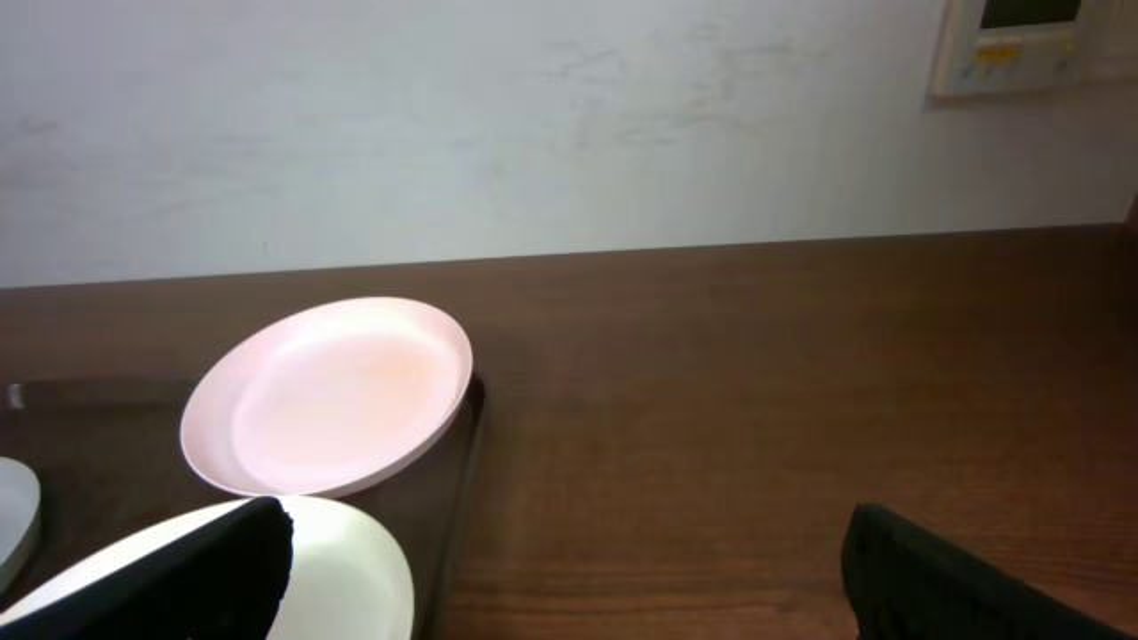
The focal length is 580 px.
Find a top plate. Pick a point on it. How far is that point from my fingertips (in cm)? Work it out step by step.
Where the fingertips would meet: at (562, 529), depth ≈ 9.5 cm
Top plate: at (322, 406), depth ≈ 39.6 cm
Forward = object depth - fingertip depth = 39.6 - 9.5 = 30.1 cm
Right of the fingertips ≈ -16.6 cm
Down from the fingertips ≈ 2.6 cm
Straight-line distance = √(forward² + right² + down²) = √(30.1² + (-16.6)² + 2.6²) = 34.5 cm
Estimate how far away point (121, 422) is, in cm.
41.2
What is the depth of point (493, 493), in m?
0.330
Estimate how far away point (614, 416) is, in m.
0.384
